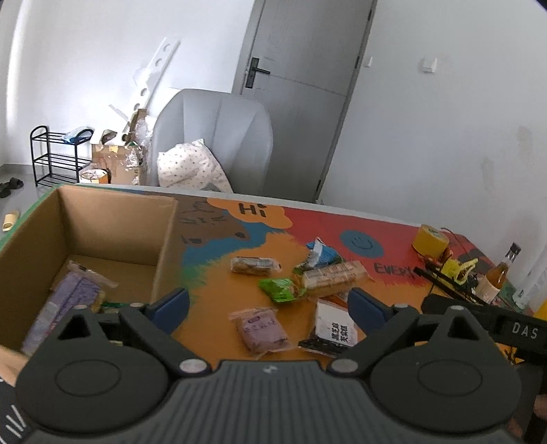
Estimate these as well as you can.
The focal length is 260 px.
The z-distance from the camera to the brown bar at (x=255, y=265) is 33.1 centimeters.
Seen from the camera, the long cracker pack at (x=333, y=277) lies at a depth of 31.8 centimeters.
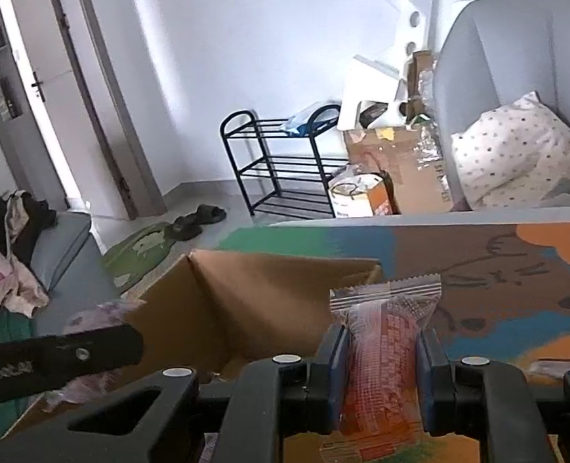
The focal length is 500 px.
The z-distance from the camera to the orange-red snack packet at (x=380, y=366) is 12.4 centimeters.
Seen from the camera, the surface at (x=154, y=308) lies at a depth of 33.6 centimeters.
